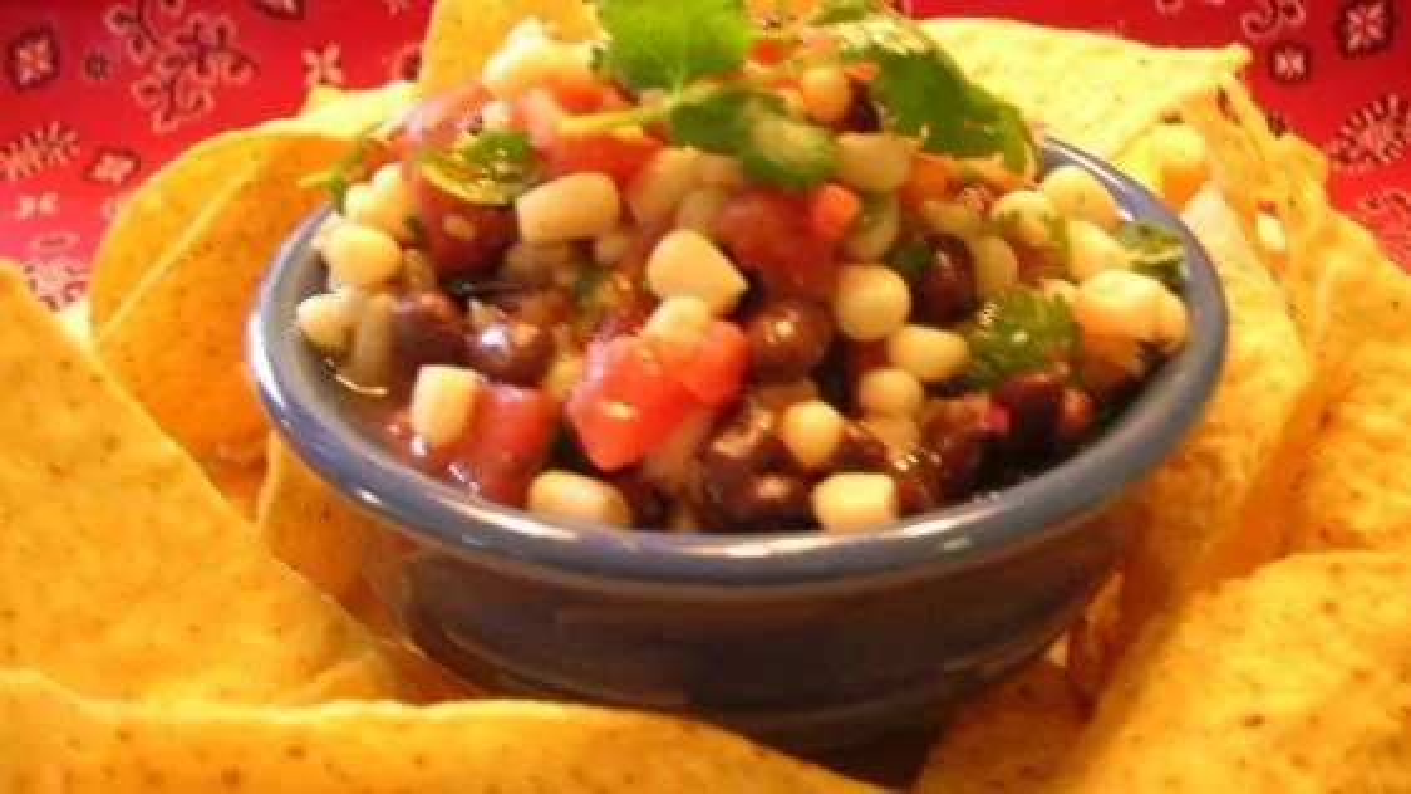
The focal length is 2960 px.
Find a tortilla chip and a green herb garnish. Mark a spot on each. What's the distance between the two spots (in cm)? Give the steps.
Tortilla chip: pixel (1221, 438), depth: about 37.3 cm
Green herb garnish: pixel (932, 91), depth: about 34.5 cm
Offset across the image: about 5.6 cm
Depth offset = 37.3 - 34.5 = 2.8 cm
Distance = sqrt(offset across the image^2 + depth offset^2) = sqrt(5.6^2 + 2.8^2) = 6.3 cm
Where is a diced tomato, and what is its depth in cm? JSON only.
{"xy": [626, 400], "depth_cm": 32.9}
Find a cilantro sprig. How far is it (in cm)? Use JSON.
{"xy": [756, 136], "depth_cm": 33.6}
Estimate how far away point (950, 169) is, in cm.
36.4
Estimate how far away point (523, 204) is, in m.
0.346
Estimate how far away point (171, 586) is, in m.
0.357
